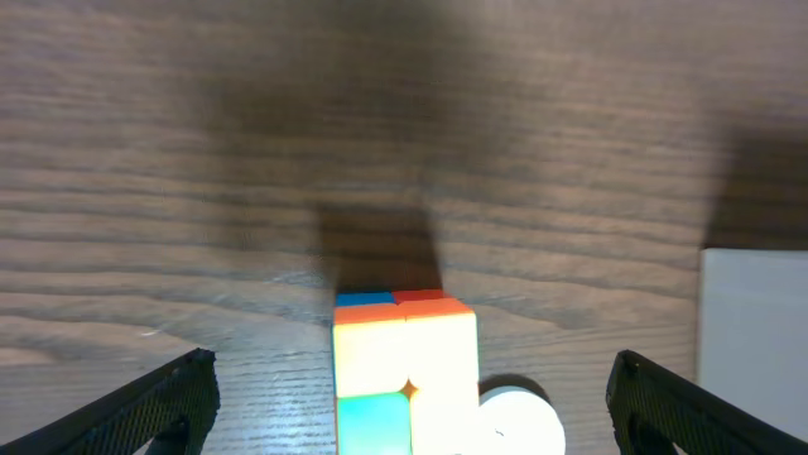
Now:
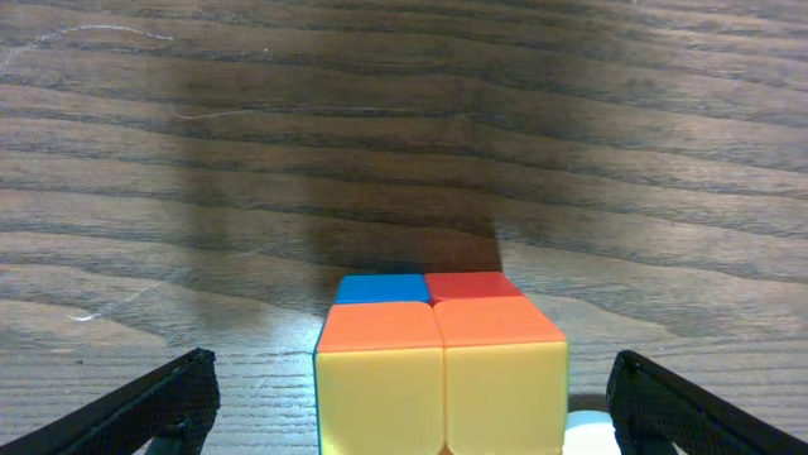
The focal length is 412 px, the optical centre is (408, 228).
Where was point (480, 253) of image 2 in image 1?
[427, 278]
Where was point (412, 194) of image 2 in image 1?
[381, 239]
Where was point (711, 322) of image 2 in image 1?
[583, 319]
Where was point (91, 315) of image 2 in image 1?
[154, 331]
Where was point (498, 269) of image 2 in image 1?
[439, 288]
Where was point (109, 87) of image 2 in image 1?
[180, 174]
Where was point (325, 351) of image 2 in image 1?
[336, 325]
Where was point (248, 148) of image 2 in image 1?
[272, 211]
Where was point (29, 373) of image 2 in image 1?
[103, 378]
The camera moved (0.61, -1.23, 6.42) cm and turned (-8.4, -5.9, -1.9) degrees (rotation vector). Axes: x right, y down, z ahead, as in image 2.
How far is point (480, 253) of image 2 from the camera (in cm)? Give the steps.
Match in image 1: (427, 278)
Lens distortion: small
Without the rotation = (427, 278) rotated by (8.4, 5.9, 1.9) degrees = (469, 219)
Disparity in y = 219 − 253 = -34 px
Pixels from centre = 219 − 228 = -9 px
Depth = (focal length × move down − pixels from centre × move ahead) ÷ disparity = (412 × (-1.23) − (-9) × 6.42) ÷ (-34) = (-506.76 − (-57.78)) ÷ (-34) = -448.98 ÷ (-34) = 13.2 cm
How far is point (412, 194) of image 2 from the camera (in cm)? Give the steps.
Match in image 1: (381, 239)
Lens distortion: small
Without the rotation = (381, 239) rotated by (8.4, 5.9, 1.9) degrees = (424, 178)
Disparity in y = 178 − 194 = -16 px
Pixels from centre = 178 − 228 = -50 px
Depth = (focal length × move down − pixels from centre × move ahead) ÷ disparity = (412 × (-1.23) − (-50) × 6.42) ÷ (-16) = (-506.76 − (-321)) ÷ (-16) = -185.76 ÷ (-16) = 11.6 cm
